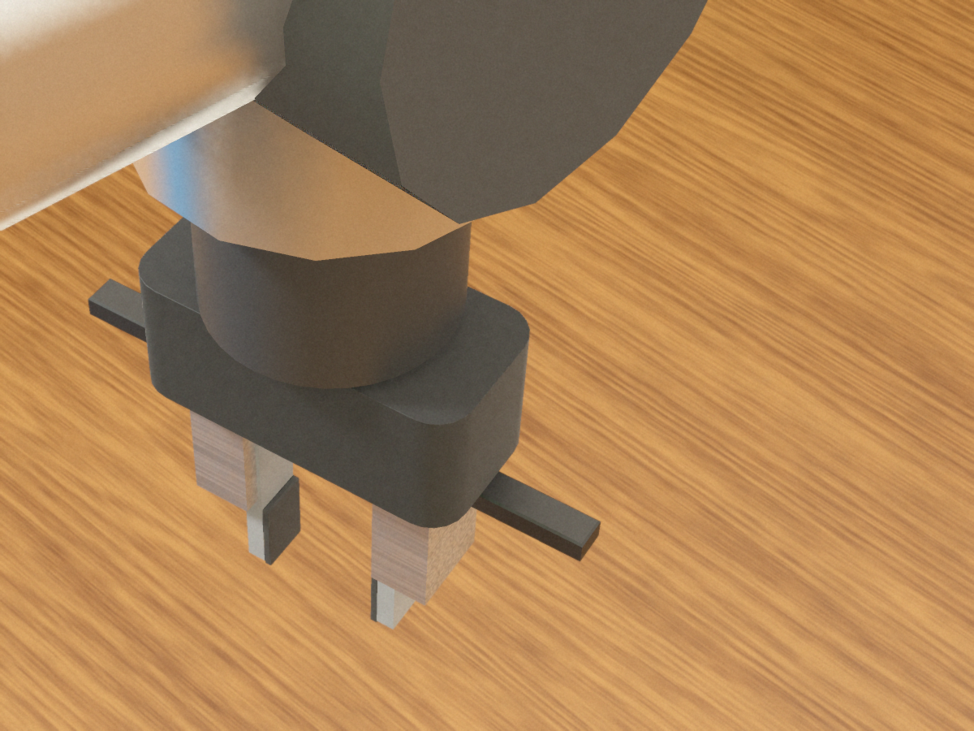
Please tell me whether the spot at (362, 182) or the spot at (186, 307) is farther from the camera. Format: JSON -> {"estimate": "spot at (186, 307)"}
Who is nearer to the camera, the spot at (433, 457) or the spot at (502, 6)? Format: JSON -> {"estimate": "spot at (502, 6)"}
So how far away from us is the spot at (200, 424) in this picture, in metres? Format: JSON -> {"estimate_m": 0.439}
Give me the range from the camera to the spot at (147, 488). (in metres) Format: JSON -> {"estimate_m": 1.685}
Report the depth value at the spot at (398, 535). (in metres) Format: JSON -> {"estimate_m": 0.424}
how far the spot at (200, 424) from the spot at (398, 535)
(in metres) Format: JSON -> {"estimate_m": 0.054}
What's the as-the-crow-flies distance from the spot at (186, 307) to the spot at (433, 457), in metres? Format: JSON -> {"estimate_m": 0.061}
